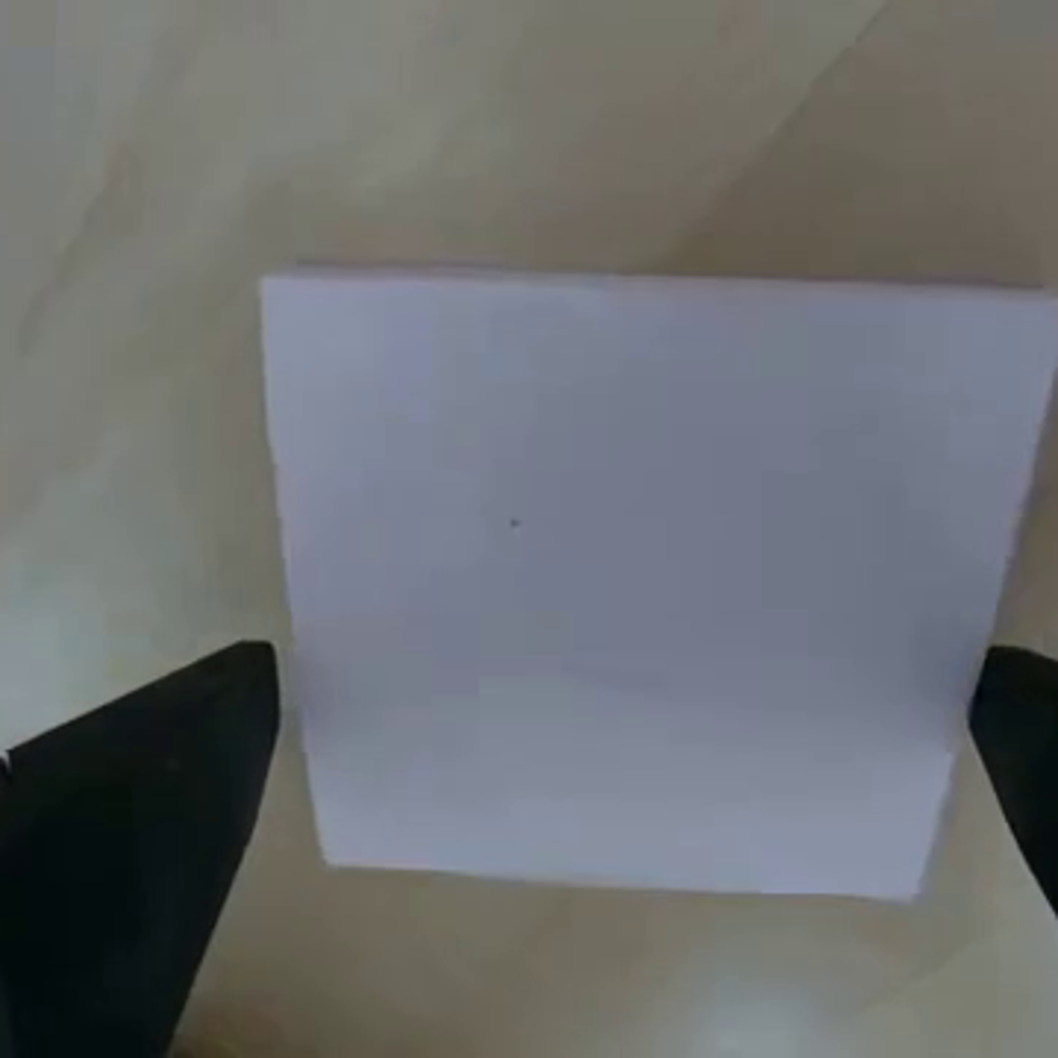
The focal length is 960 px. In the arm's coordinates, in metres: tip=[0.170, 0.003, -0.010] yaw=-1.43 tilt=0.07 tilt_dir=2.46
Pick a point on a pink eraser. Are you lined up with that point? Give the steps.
Pink eraser: at (645, 574)
Spot straight below the gripper: (622, 705)
Gap right in the picture ~ 0.002 m
Gap up in the picture ~ 0.018 m
Picture right, in the arm's axes = (cos(yaw), sin(yaw)) = (cos(-1.43), sin(-1.43)) = (0.140, -0.990)
Picture up, in the arm's axes = (-sin(yaw), cos(yaw)) = (0.990, 0.140)
Move = gap right * picture right + gap up * picture up = 0.002 * (0.140, -0.990) + 0.018 * (0.990, 0.140) = (0.018, 0.001) m
Goal = tip + move = (0.170, 0.003) + (0.018, 0.001) = (0.188, 0.004) m
Distance to move = sqrt(0.018**2 + 0.001**2) = 0.018 m
Lined up (within 0.02 m)? 0.018 < 0.02, so yes
